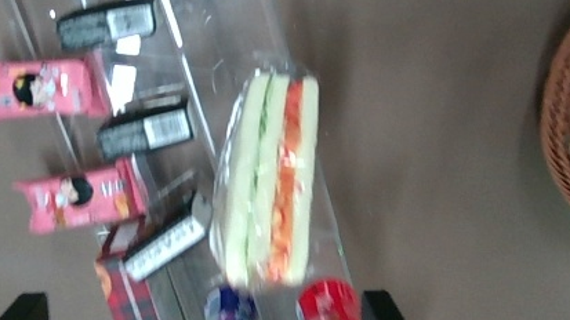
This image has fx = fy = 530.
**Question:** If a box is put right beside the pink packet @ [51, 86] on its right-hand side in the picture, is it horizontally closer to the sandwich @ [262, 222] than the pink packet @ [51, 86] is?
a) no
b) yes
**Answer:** b)

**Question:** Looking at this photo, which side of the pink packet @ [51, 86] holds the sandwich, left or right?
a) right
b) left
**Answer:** a)

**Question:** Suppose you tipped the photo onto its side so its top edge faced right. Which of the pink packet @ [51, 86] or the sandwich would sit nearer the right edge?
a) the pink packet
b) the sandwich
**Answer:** a)

